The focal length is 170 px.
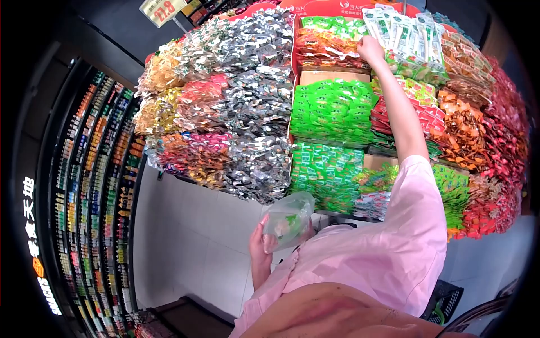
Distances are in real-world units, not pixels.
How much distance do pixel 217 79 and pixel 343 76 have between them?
1.867 feet

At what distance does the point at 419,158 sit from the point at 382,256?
0.696 ft

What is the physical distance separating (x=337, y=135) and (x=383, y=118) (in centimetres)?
18.4

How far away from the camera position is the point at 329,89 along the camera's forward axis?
0.54 metres

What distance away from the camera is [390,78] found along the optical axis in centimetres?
32.9

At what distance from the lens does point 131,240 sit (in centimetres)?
355.4

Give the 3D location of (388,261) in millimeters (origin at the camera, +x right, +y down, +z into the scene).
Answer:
(144, 113, 166)

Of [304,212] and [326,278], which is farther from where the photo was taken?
[304,212]

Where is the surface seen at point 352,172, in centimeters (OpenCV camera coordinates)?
(31.2, -0.4, 66.9)

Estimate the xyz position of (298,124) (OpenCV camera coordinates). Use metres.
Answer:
(0.077, -0.173, 0.591)

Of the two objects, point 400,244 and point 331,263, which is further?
point 331,263

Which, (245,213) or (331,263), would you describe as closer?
(331,263)

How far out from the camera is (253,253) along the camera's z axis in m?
0.45

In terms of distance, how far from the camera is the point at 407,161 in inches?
10.70

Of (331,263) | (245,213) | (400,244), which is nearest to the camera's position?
(400,244)

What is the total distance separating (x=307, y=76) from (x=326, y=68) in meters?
0.08

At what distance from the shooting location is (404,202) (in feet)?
0.78

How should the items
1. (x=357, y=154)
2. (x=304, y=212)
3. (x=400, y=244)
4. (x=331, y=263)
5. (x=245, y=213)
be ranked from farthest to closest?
(x=245, y=213)
(x=357, y=154)
(x=304, y=212)
(x=331, y=263)
(x=400, y=244)

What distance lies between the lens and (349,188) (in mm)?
657

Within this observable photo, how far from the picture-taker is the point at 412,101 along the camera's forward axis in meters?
0.45

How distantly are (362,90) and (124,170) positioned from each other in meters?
5.38

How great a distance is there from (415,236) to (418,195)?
79mm

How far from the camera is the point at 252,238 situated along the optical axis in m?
0.47
